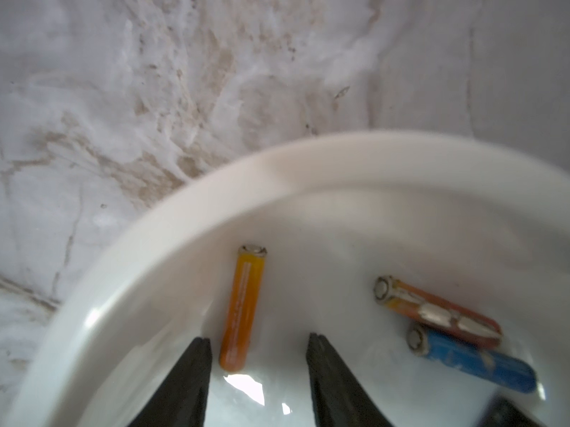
* **measured distance the blue battery at (x=474, y=360) to the orange battery at (x=243, y=308):** 8 centimetres
* **measured distance the spot at (x=481, y=389) to the worn reddish battery at (x=438, y=312):** 4 centimetres
* **measured distance the spot at (x=218, y=167) to the spot at (x=185, y=56):** 4 centimetres
* **measured distance the spot at (x=36, y=163) to the spot at (x=136, y=375):** 9 centimetres
* **measured distance the spot at (x=196, y=153) to the spot at (x=245, y=68):** 3 centimetres
